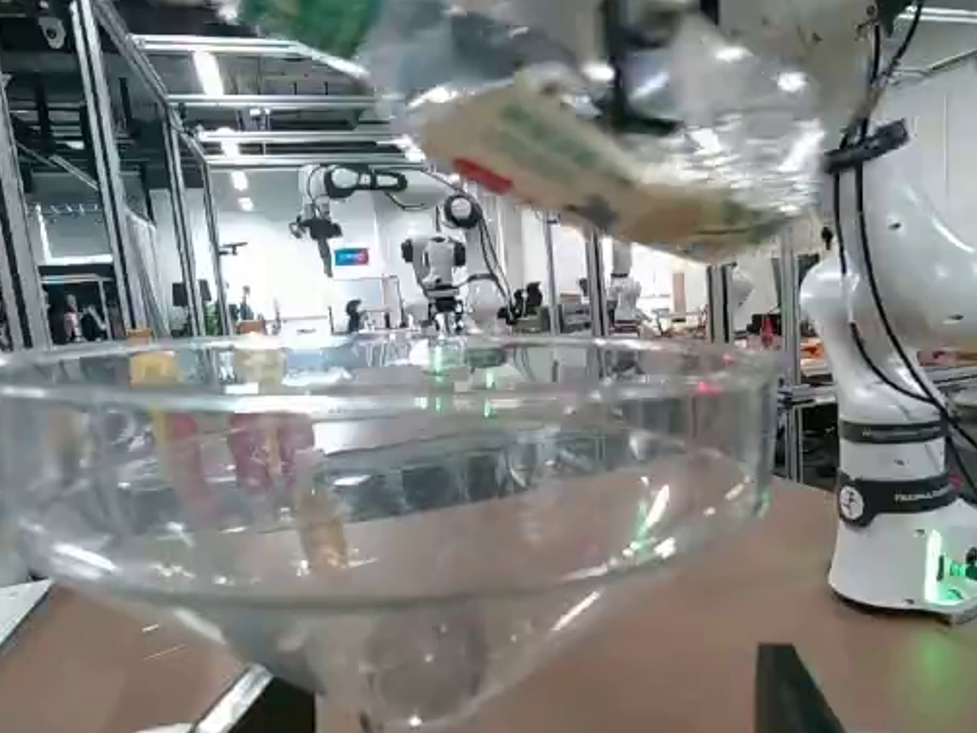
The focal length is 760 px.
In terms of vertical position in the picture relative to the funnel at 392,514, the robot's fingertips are further down.
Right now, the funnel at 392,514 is 73 mm from the gripper tips.
